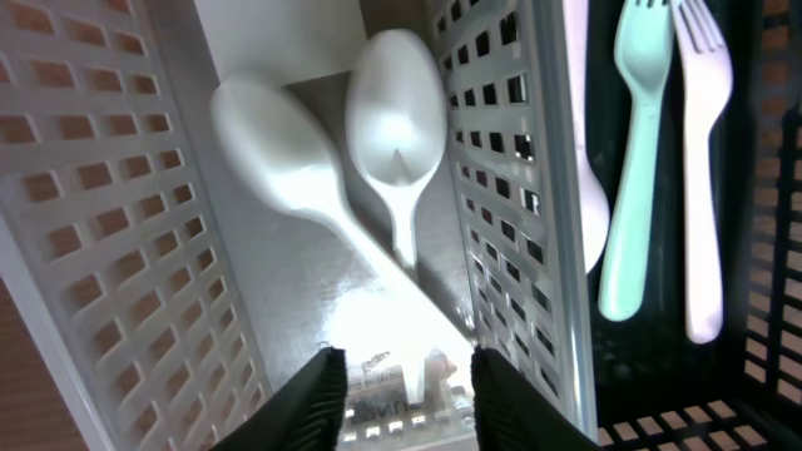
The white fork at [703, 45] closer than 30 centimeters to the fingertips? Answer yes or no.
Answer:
Yes.
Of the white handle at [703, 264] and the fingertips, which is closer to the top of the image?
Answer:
The white handle at [703, 264].
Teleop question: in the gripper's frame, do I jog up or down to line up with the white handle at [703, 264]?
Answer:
Down.
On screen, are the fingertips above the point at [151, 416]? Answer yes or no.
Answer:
Yes.
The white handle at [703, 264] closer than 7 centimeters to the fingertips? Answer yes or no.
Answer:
No.
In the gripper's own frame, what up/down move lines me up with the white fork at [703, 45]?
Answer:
6.6 centimeters up.
